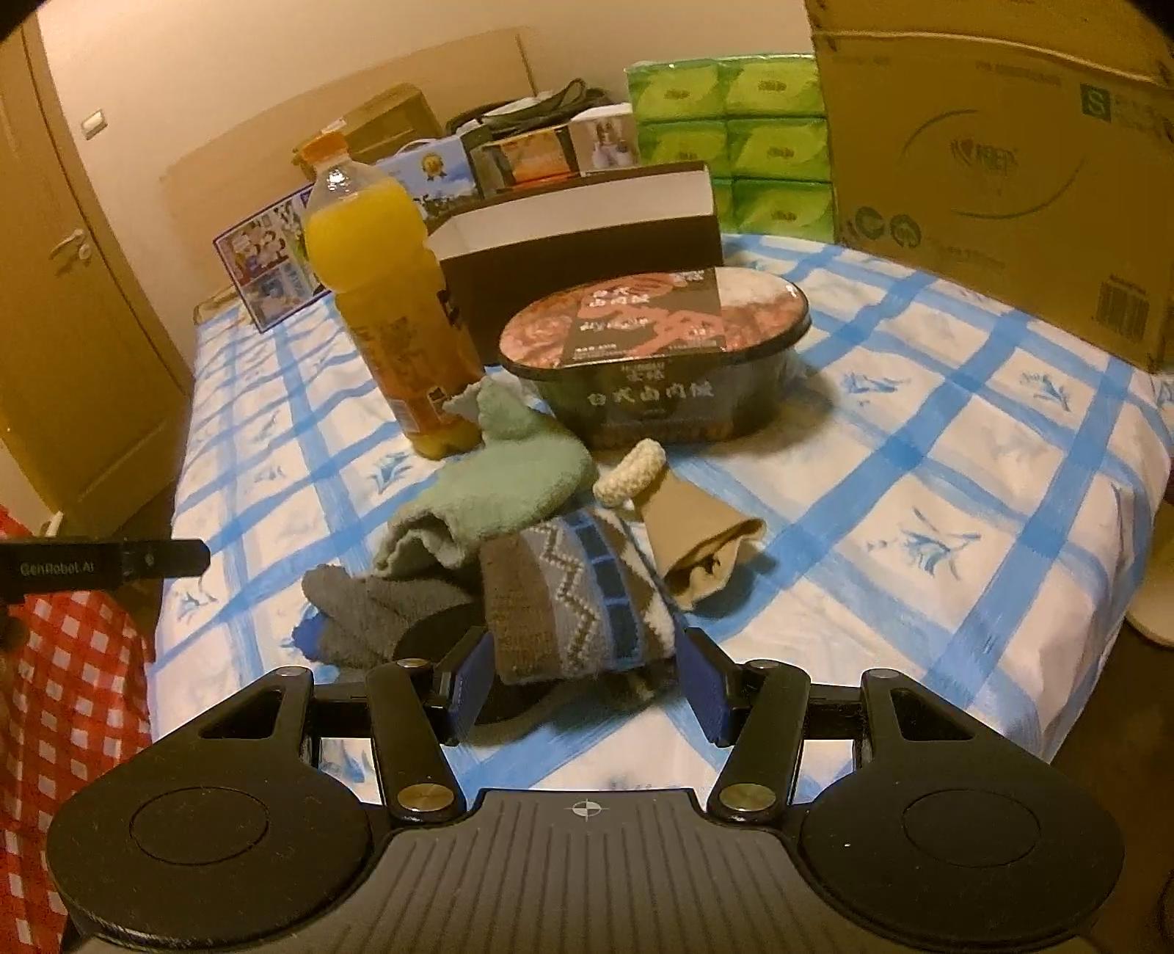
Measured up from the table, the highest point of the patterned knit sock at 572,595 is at 2.3 in.
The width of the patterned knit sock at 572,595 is 3.1 in.
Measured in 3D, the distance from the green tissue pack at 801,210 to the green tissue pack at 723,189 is 4.3 in.
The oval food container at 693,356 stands 3.3 in high.
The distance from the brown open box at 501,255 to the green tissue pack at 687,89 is 14.9 in.
